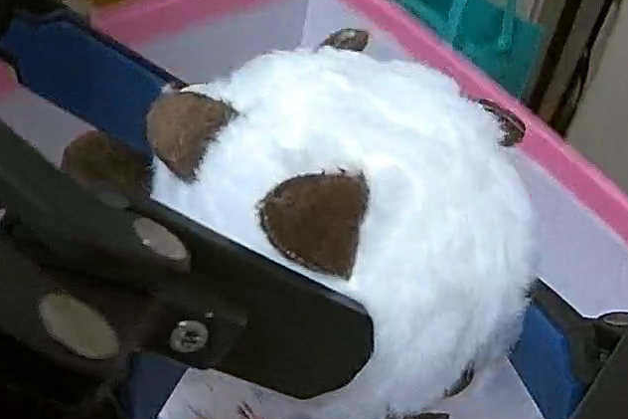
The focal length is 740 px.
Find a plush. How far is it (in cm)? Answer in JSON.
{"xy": [343, 164], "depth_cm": 11.3}
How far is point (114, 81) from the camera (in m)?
0.15
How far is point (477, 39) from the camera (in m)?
0.98
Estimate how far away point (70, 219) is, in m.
0.07
